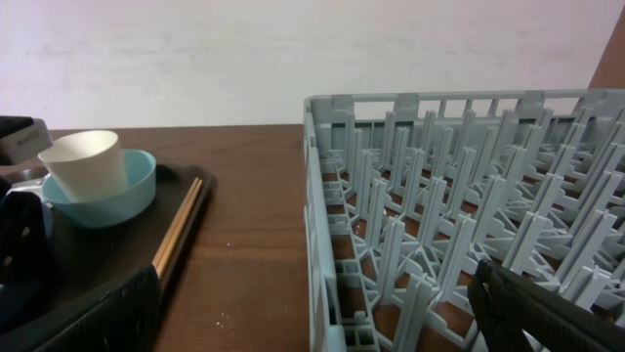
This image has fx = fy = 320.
Question: Say someone nudges the white cup straight toward the middle of the picture. Would it slide right or left?
1: right 2: left
Answer: 1

Question: For someone looking through this camera's viewfinder, is the white cup on their right or left?
1: right 2: left
Answer: 2

